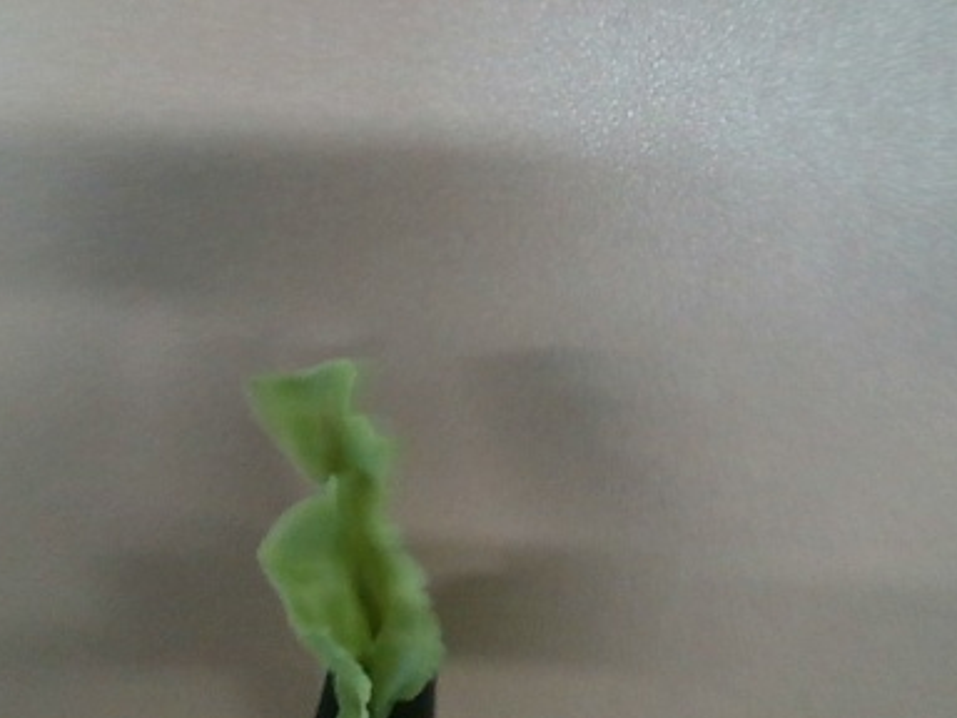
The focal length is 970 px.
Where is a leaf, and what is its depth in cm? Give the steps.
Location: (350, 554)
Edges: (269, 583), (404, 547)
Size in the image = sqrt((404 - 269)^2 + (583 - 547)^2) = 140 px
Physical size: about 2.1 cm
Depth = focal length * physical size / size in the image = 970 * 2.1 / 140 = 14.6 cm
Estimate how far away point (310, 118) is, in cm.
17.3
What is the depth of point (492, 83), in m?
0.169
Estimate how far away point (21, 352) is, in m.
0.187
